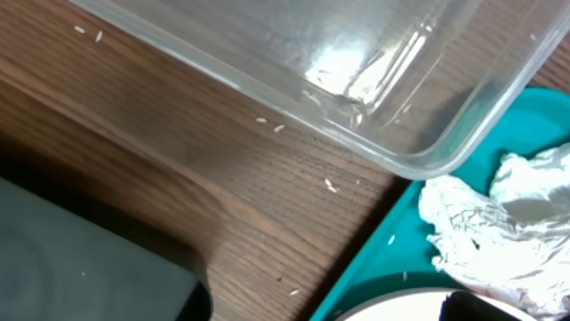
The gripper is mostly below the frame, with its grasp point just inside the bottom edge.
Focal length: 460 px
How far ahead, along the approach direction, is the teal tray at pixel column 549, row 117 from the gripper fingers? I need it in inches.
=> about 7 in
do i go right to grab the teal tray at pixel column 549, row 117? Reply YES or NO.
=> YES
